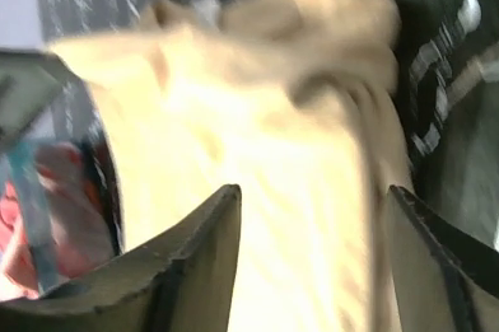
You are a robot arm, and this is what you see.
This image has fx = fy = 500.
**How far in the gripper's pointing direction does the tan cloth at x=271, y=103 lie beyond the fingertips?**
Still 40 millimetres.

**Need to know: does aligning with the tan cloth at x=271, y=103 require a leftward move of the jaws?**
Yes

